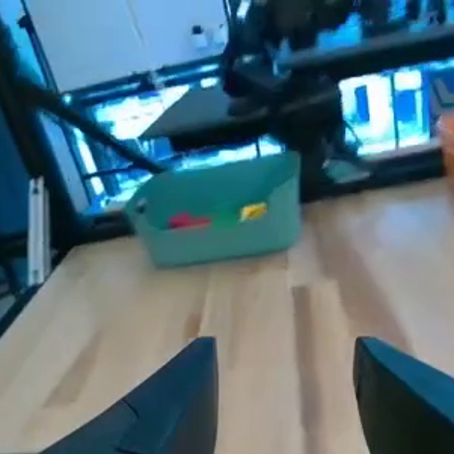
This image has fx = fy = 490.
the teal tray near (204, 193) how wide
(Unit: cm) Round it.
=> about 19cm
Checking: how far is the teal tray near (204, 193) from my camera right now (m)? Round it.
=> about 0.65m
